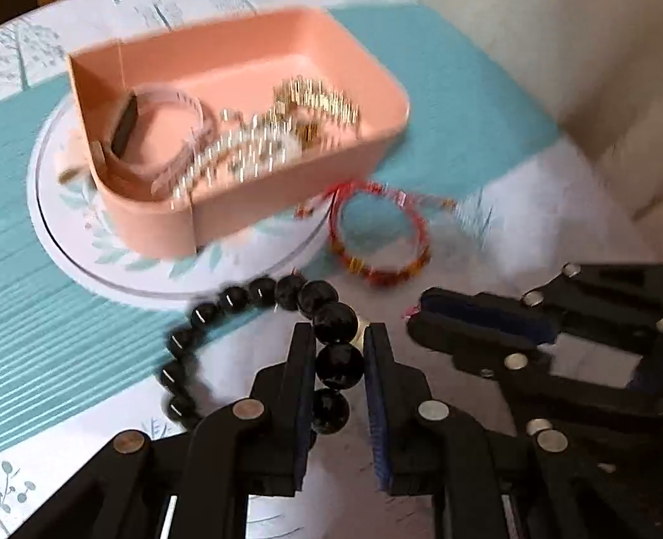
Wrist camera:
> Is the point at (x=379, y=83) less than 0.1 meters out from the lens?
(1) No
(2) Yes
(1)
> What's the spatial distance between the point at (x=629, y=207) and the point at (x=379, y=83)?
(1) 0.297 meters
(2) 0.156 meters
(1)
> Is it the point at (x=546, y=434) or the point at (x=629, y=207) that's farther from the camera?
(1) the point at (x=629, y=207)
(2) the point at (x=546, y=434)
(1)
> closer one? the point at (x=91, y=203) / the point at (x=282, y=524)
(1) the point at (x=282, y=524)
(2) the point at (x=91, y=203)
(1)
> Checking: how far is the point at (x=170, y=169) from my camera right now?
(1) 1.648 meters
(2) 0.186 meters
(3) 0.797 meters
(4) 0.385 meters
(2)
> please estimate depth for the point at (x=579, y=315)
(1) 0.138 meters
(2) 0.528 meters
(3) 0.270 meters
(1)
